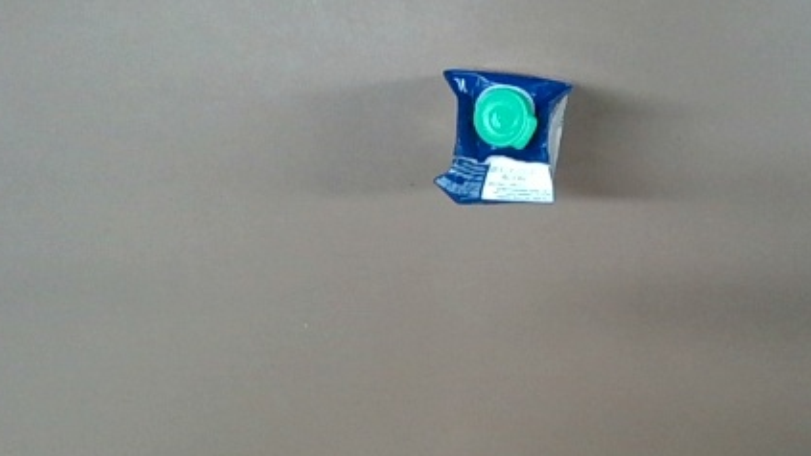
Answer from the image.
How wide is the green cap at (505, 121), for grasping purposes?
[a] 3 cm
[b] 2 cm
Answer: [a]
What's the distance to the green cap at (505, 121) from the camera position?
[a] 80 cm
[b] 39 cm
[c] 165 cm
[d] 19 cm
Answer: [b]
